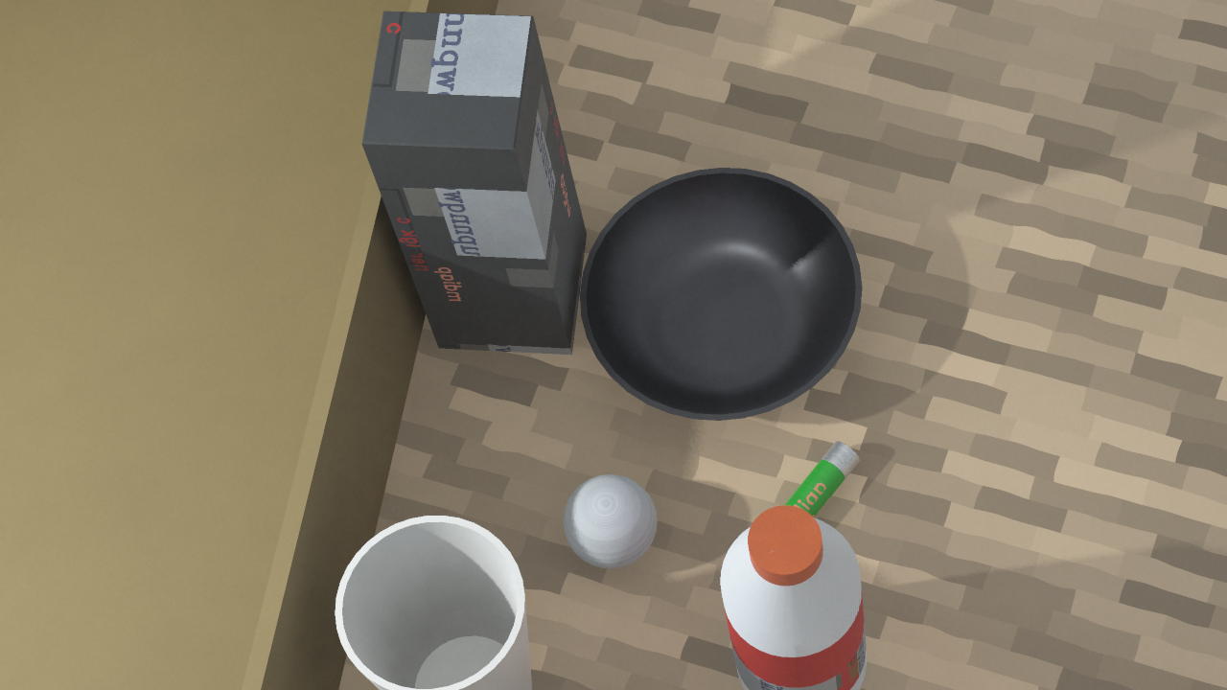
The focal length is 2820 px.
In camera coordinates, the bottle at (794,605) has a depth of 3.8 ft.
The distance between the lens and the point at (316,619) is 4.0 ft.
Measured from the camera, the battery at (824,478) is 4.2 ft away.
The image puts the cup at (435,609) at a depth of 4.1 ft.
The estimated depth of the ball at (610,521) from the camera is 4.1 ft.
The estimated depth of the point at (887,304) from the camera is 4.4 ft.
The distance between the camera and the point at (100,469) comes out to 4.4 ft.
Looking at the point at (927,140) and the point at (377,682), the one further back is the point at (927,140).
